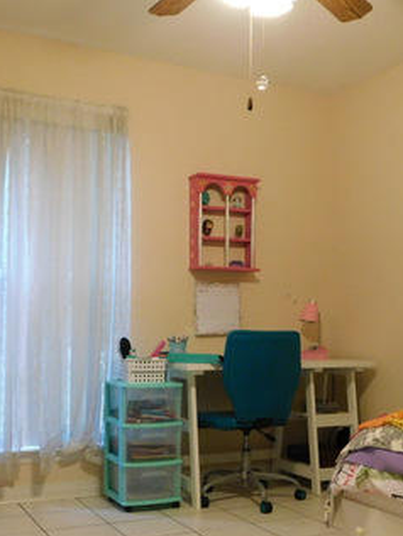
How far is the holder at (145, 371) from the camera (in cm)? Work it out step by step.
Edge pixels: (123, 371), (167, 369)
Physical span ≈ 22.9 cm
Apparent span = √((167 - 123)² + (371 - 369)²) = 44 px
Focal length ≈ 720 px
Distance from the camera = focal length × physical span / apparent span = 720 × 22.9 / 44 = 374.7 cm
